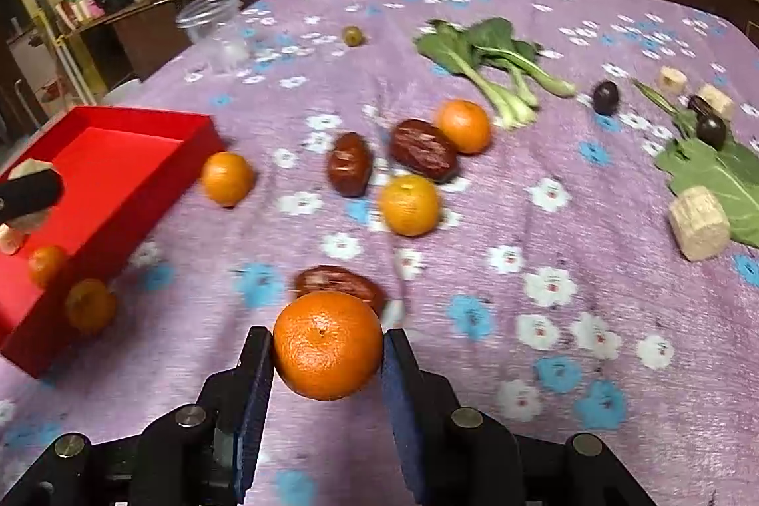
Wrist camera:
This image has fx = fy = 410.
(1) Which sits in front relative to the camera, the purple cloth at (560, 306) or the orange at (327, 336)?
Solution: The orange is closer.
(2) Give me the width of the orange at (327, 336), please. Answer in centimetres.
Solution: I'd put it at 3.0 cm.
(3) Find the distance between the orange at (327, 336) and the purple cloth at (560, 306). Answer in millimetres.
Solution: Looks like 125 mm.
